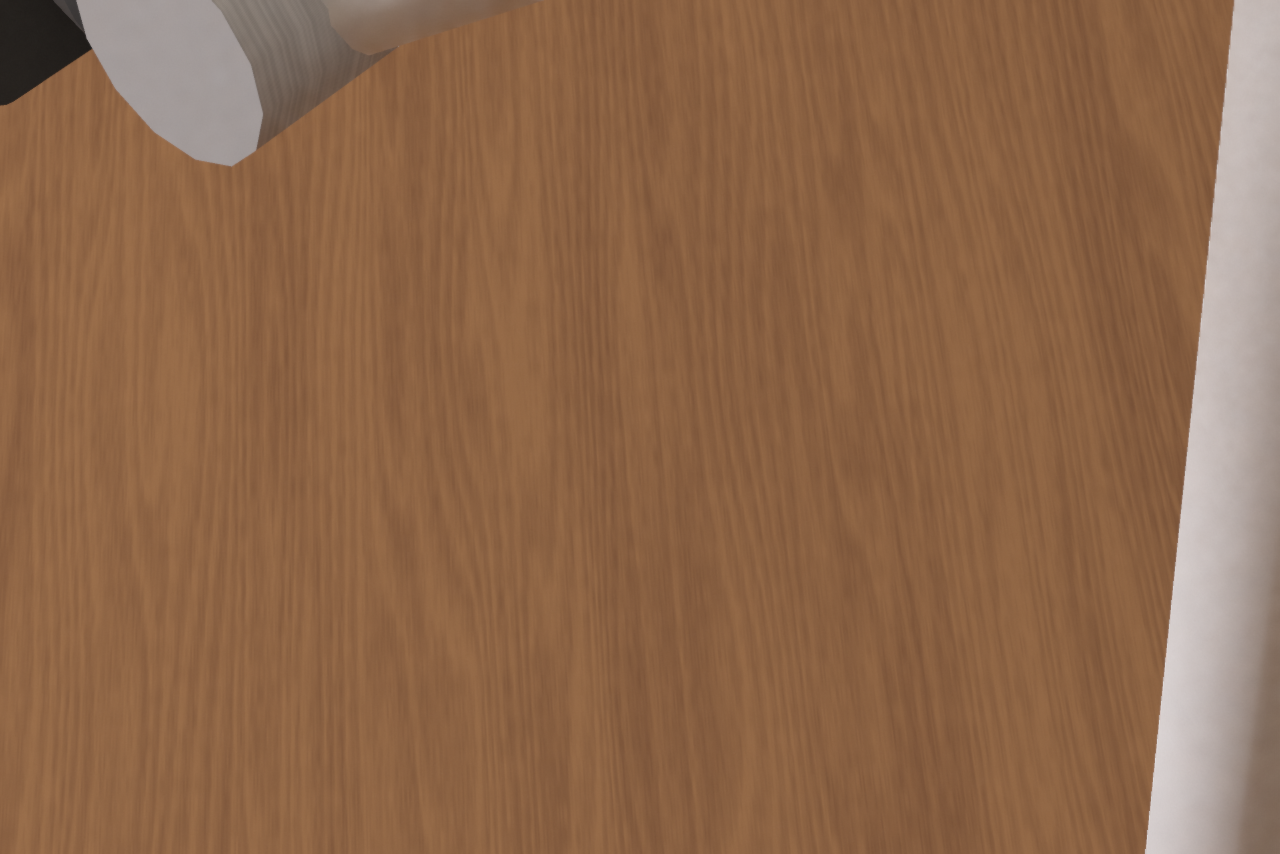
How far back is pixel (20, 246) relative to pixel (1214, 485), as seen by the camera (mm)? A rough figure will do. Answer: 506 millimeters
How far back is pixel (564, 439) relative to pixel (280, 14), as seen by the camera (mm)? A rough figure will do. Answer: 534 millimeters
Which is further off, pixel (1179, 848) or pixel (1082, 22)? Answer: pixel (1082, 22)
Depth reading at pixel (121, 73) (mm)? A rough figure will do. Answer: 846 millimeters
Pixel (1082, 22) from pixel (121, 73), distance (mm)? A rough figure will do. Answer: 701 millimeters
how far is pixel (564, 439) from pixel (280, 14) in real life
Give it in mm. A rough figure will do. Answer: 543 millimeters
